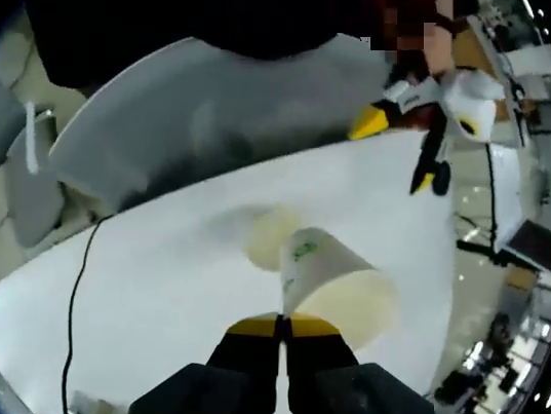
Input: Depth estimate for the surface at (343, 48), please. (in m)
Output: 0.19
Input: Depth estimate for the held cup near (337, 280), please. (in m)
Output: 0.09
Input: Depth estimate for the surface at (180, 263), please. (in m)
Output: 0.30
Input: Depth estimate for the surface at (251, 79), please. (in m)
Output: 0.21
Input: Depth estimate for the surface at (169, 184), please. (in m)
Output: 0.30
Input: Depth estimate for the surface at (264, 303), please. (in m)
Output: 0.34
